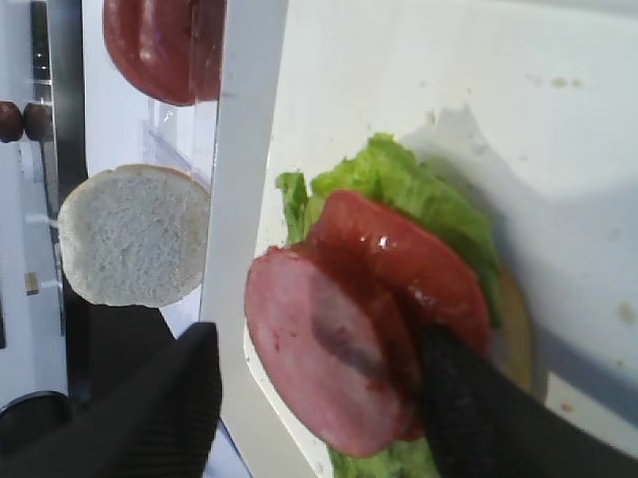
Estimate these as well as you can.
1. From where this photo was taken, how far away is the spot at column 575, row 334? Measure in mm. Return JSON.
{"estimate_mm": 121}
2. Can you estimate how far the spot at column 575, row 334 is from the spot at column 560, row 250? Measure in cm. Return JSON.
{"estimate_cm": 2.1}
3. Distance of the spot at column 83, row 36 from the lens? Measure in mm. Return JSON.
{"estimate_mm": 602}
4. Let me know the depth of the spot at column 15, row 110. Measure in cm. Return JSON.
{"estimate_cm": 104.3}
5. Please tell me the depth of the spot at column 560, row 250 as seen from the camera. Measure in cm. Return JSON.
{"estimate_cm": 12.2}
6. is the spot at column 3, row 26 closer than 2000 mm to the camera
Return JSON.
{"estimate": true}
